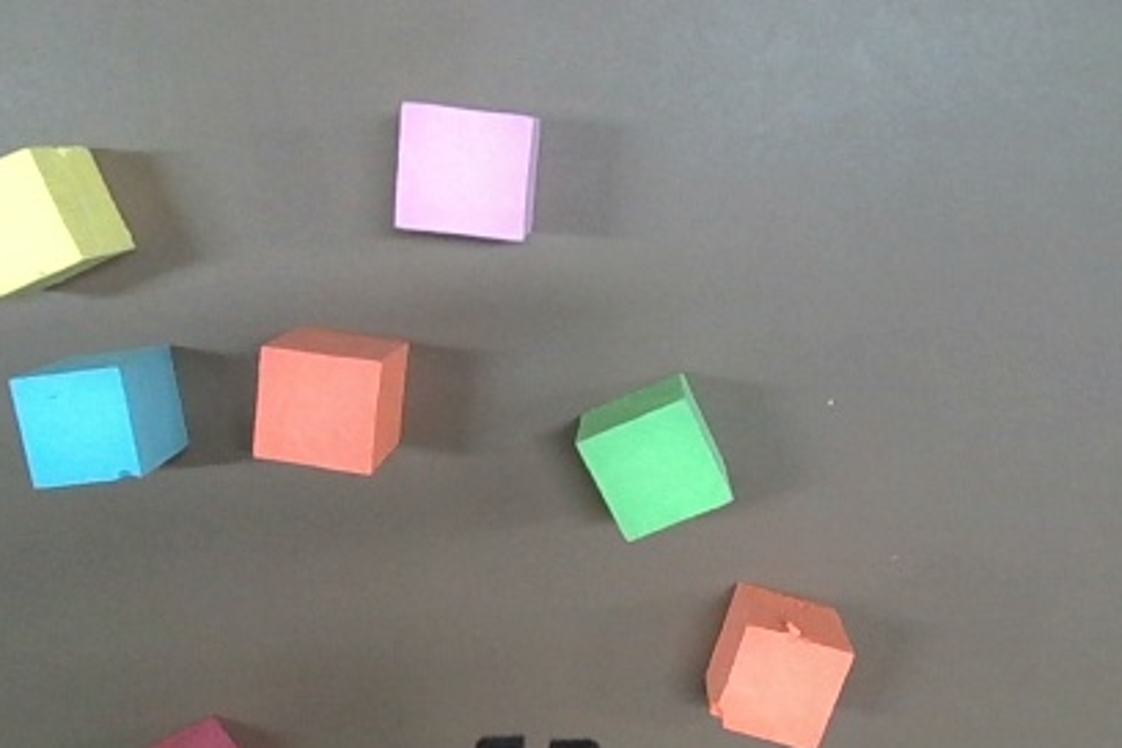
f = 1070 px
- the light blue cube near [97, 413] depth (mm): 537
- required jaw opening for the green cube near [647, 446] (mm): 61
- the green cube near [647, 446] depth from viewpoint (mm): 533
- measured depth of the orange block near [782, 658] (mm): 559
